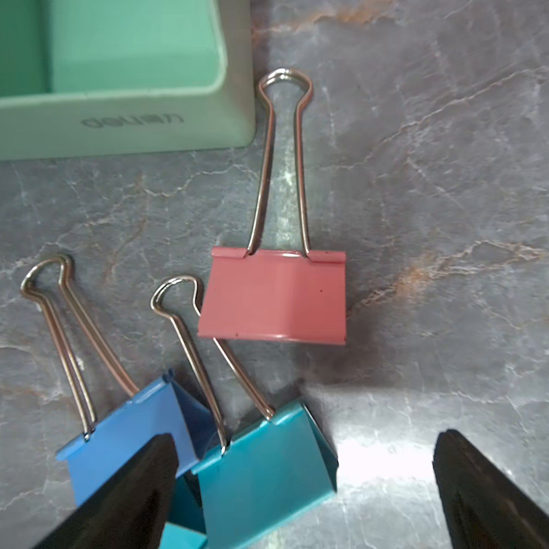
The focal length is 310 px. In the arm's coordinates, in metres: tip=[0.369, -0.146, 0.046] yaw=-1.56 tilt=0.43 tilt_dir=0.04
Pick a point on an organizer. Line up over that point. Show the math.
Organizer: at (59, 128)
Where the gripper would land: (307, 406)
Error right in the picture ≈ -0.078 m
Error up in the picture ≈ 0.094 m
Picture right, in the arm's axes = (cos(yaw), sin(yaw)) = (cos(-1.56), sin(-1.56)) = (0.011, -1.000)
Picture up, in the arm's axes = (-sin(yaw), cos(yaw)) = (1.000, 0.011)
Move = error right · picture right + error up · picture up = -0.078 · (0.011, -1.000) + 0.094 · (1.000, 0.011) = (0.093, 0.079) m
Goal = tip + move = (0.369, -0.146) + (0.093, 0.079) = (0.462, -0.067) m
Length of the move = √(0.093² + 0.079²) = 0.122 m
Lined up before moving (within 0.02 m)? 0.122 ≥ 0.02, so no
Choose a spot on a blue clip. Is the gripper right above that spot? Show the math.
Blue clip: at (135, 417)
Where the gripper would land: (307, 406)
Error right in the picture ≈ -0.064 m
Error up in the picture ≈ 0.000 m
Picture right, in the arm's axes = (cos(yaw), sin(yaw)) = (cos(-1.56), sin(-1.56)) = (0.011, -1.000)
Picture up, in the arm's axes = (-sin(yaw), cos(yaw)) = (1.000, 0.011)
Move = error right · picture right + error up · picture up = -0.064 · (0.011, -1.000) + 0.000 · (1.000, 0.011) = (-0.001, 0.064) m
Goal = tip + move = (0.369, -0.146) + (-0.001, 0.064) = (0.368, -0.082) m
Length of the move = √((-0.001)² + 0.064²) = 0.064 m
Lined up (within 0.02 m)? 0.064 ≥ 0.02, so no
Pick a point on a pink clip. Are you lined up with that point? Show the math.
Pink clip: at (273, 294)
Where the gripper would land: (307, 406)
Error right in the picture ≈ -0.012 m
Error up in the picture ≈ 0.043 m
Picture right, in the arm's axes = (cos(yaw), sin(yaw)) = (cos(-1.56), sin(-1.56)) = (0.011, -1.000)
Picture up, in the arm's axes = (-sin(yaw), cos(yaw)) = (1.000, 0.011)
Move = error right · picture right + error up · picture up = -0.012 · (0.011, -1.000) + 0.043 · (1.000, 0.011) = (0.043, 0.012) m
Goal = tip + move = (0.369, -0.146) + (0.043, 0.012) = (0.412, -0.134) m
Length of the move = √(0.043² + 0.012²) = 0.045 m
Lined up (within 0.02 m)? 0.045 ≥ 0.02, so no
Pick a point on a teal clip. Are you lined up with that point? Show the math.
Teal clip: at (264, 470)
Where the gripper would land: (307, 406)
Error right in the picture ≈ -0.016 m
Error up in the picture ≈ -0.020 m
Picture right, in the arm's axes = (cos(yaw), sin(yaw)) = (cos(-1.56), sin(-1.56)) = (0.011, -1.000)
Picture up, in the arm's axes = (-sin(yaw), cos(yaw)) = (1.000, 0.011)
Move = error right · picture right + error up · picture up = -0.016 · (0.011, -1.000) + (-0.020) · (1.000, 0.011) = (-0.020, 0.016) m
Goal = tip + move = (0.369, -0.146) + (-0.020, 0.016) = (0.349, -0.130) m
Length of the move = √((-0.020)² + 0.016²) = 0.026 m
Lined up (within 0.02 m)? 0.026 ≥ 0.02, so no
